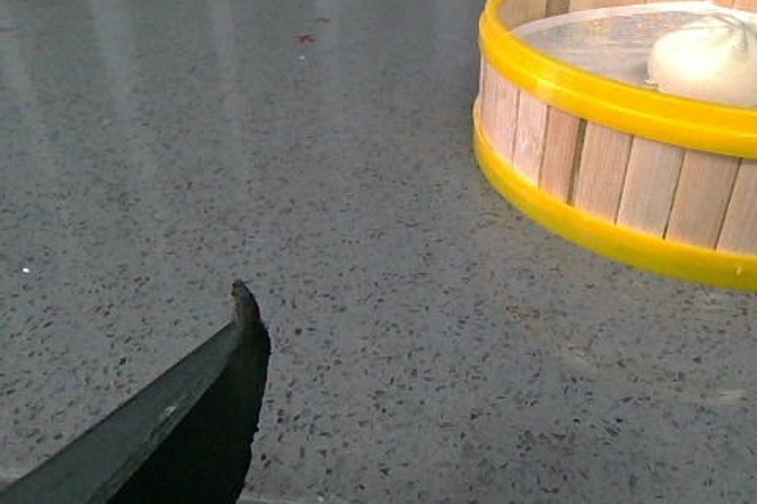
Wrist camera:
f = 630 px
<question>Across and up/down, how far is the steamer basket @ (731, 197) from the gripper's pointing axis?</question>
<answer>right: 7.9 centimetres, down: 3.2 centimetres</answer>
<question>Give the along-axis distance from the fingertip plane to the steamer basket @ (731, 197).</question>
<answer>10.2 centimetres</answer>
